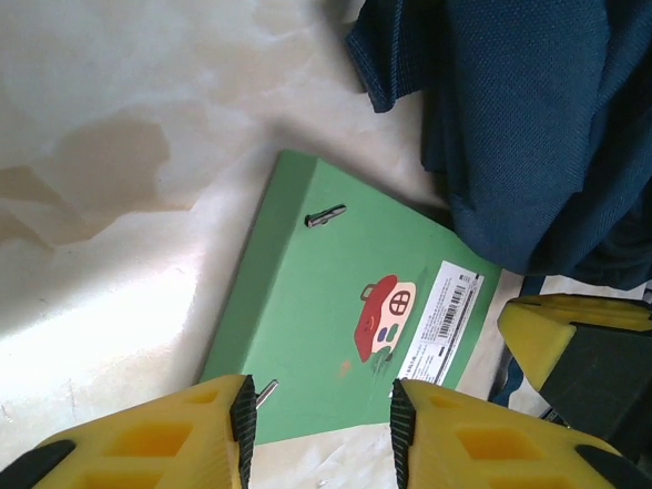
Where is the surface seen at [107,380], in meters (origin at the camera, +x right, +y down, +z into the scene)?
(-0.060, 0.037, 0.118)

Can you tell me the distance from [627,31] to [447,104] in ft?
0.163

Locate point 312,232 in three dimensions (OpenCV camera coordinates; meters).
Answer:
(-0.004, -0.004, 0.129)

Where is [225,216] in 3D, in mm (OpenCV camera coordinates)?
(-30, -8, 128)

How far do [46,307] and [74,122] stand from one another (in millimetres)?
44

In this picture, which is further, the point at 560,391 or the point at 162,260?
the point at 560,391

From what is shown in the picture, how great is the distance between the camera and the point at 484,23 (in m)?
0.110

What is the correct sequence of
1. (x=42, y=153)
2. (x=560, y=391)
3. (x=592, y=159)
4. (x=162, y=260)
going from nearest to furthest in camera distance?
1. (x=42, y=153)
2. (x=162, y=260)
3. (x=592, y=159)
4. (x=560, y=391)

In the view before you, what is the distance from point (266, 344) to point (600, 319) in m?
0.156

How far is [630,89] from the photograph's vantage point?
0.445 feet

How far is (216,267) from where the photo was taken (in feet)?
0.430

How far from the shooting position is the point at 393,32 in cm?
11.8

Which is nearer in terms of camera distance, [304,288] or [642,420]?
[304,288]

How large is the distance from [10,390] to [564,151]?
0.536 ft

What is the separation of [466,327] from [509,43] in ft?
0.475

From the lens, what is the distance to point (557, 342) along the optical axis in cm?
19.1

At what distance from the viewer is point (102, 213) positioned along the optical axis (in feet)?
0.345

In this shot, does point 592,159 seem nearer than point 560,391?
Yes

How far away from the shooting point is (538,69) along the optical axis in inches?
4.48

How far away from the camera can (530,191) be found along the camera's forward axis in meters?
0.143

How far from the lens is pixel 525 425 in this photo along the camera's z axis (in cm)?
7.0

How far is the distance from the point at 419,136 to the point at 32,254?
0.450 feet

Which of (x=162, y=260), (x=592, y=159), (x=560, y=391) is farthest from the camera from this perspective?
(x=560, y=391)
